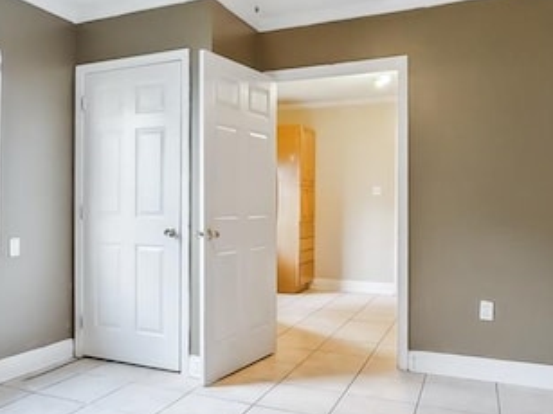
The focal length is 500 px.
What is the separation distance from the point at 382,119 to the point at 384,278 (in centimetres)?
201

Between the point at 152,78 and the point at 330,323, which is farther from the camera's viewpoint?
the point at 330,323

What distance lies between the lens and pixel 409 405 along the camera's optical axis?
287cm

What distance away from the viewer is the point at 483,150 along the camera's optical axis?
3.44 meters

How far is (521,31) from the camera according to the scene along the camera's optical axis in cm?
337

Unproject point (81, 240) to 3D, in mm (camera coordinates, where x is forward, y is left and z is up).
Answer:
(3514, 1423, -243)

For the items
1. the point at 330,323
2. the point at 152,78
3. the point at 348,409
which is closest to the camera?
the point at 348,409

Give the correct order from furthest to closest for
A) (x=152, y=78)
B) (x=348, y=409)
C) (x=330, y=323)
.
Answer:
(x=330, y=323) → (x=152, y=78) → (x=348, y=409)

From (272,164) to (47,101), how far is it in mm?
1657

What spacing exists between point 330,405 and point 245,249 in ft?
3.84

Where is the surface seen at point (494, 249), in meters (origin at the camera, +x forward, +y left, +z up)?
(3.40, -1.37, -0.28)

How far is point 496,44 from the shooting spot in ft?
11.2

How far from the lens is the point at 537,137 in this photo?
131 inches

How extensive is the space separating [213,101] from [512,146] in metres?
1.91

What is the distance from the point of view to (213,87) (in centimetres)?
316

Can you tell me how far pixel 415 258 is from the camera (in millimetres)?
3549

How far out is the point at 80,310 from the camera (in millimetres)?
3508

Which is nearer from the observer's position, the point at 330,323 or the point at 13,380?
the point at 13,380

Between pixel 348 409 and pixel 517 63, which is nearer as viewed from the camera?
pixel 348 409

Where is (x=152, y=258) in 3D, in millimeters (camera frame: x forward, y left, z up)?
(3313, 851, -348)

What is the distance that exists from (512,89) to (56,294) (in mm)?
3317

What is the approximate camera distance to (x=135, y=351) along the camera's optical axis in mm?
3360

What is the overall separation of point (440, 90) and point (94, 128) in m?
2.39
